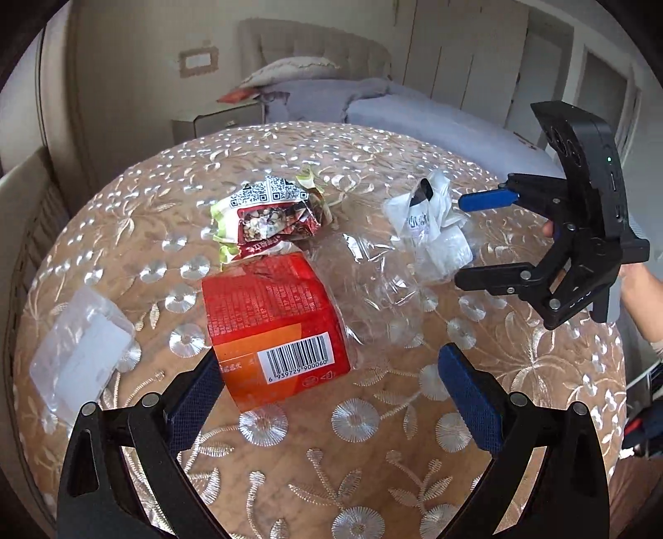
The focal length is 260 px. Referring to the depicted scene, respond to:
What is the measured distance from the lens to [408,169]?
0.343 metres

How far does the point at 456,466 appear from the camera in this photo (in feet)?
0.319

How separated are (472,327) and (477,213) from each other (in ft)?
0.611

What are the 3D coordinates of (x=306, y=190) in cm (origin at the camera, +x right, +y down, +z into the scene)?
(-1.7, -5.6, 15.5)

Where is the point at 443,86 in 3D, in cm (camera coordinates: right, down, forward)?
(146.5, -253.2, 242.1)

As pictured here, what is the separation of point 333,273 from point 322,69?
65.22 inches

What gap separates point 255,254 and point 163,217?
144mm

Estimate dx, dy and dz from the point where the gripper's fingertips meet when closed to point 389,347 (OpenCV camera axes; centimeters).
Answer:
(3.5, 0.7, 1.7)

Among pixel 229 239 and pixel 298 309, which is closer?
pixel 298 309

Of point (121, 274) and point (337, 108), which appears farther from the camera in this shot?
point (337, 108)

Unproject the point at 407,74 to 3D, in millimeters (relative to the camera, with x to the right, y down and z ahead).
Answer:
(1051, -2843, 2600)

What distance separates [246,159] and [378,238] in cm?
22.5

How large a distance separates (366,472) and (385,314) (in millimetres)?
98

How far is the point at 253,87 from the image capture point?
3.800ft

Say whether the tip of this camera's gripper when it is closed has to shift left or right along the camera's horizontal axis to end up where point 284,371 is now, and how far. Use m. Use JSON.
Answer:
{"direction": "left", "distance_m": 0.020}

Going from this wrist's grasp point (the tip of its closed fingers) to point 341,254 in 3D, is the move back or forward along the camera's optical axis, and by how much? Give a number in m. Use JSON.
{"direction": "forward", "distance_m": 0.067}

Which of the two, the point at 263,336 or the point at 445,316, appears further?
the point at 445,316

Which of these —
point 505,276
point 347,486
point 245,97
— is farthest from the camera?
point 245,97

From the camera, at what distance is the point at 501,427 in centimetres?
5.4

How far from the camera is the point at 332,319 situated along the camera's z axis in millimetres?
107

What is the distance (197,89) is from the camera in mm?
1098

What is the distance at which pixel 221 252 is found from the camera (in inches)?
7.19

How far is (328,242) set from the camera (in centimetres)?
20.6

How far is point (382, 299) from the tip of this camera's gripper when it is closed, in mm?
57

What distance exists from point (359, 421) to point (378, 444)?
0.053 feet

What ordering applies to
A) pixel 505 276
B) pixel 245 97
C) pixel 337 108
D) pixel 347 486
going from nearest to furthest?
1. pixel 347 486
2. pixel 505 276
3. pixel 337 108
4. pixel 245 97

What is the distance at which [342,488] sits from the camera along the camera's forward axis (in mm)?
90
